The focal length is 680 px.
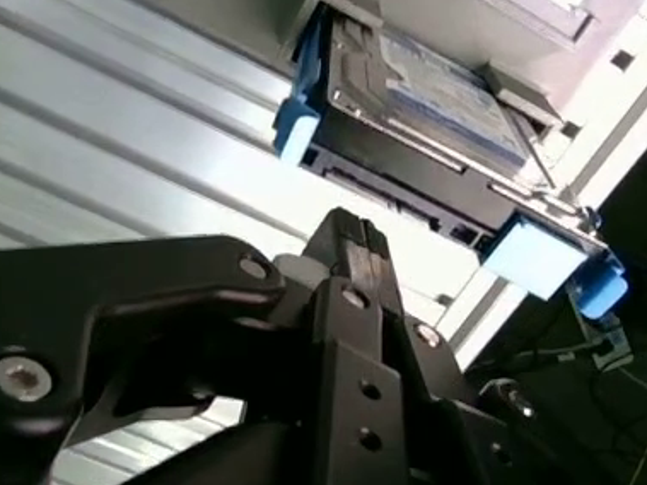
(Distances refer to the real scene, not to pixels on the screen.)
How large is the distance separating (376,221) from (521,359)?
1.149 metres

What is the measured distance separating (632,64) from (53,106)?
0.295 m

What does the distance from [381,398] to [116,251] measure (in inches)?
1.74

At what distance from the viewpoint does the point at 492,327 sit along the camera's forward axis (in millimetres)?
417

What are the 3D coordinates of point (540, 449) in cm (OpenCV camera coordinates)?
(3.5, 3.4, 10.8)

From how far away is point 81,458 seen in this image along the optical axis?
488 millimetres

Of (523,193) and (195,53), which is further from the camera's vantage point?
(195,53)

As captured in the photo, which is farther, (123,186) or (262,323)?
(123,186)

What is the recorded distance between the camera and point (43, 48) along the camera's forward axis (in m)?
0.345

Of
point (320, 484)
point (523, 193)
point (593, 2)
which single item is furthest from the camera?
point (593, 2)

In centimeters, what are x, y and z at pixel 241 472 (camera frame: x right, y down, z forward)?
(-1.0, 2.8, 7.9)

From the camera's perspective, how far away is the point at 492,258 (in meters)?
0.214

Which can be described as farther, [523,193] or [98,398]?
[523,193]

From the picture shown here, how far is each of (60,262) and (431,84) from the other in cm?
20.4

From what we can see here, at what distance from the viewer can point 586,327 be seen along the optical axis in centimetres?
138.6

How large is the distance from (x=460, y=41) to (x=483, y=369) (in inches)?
48.03

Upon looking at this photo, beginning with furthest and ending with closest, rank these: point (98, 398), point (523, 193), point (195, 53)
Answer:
point (195, 53) → point (523, 193) → point (98, 398)

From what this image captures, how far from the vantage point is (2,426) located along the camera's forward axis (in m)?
0.065

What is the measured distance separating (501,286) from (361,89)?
0.747ft

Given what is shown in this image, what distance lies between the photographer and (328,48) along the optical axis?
24.6 centimetres

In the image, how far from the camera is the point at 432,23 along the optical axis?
32.6 centimetres

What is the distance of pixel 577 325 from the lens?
139.5cm

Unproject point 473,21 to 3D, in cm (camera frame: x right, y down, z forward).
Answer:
(7.0, -10.2, 32.5)
